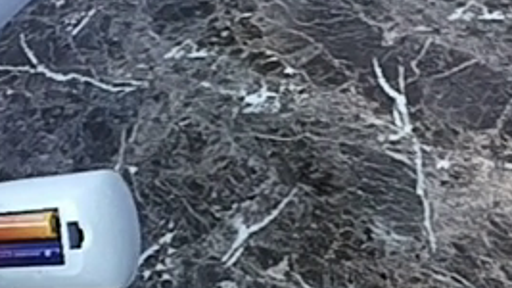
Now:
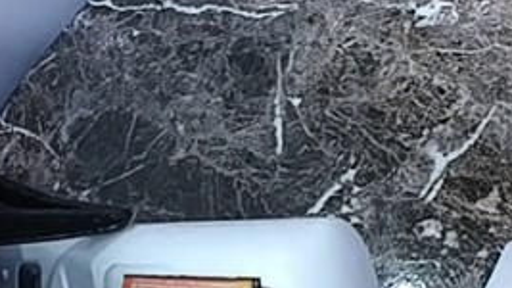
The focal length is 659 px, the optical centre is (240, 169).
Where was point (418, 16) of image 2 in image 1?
[246, 103]
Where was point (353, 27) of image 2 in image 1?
[190, 108]
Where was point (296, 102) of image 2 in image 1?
[132, 170]
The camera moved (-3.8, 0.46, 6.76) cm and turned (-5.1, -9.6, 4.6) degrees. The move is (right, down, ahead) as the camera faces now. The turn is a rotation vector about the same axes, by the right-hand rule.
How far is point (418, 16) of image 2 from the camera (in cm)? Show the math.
In image 1: (246, 103)
Lens distortion: too large to triangulate
Estimated depth ≈ 42.8 cm
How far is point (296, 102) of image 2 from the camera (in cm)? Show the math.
In image 1: (132, 170)
Lens distortion: small
Corrected for the turn = (132, 170) rotated by (5.1, 9.6, -4.6) degrees = (241, 116)
Disparity in x = 241 − 296 = -55 px
Pixels from centre = 241 − 240 = 1 px
Depth = (focal length × move right − pixels from centre × move ahead) ÷ disparity = (659 × (-3.8) − 1 × 6.76) ÷ (-55) = (-2504.2 − 6.76) ÷ (-55) = -2510.96 ÷ (-55) = 45.7 cm
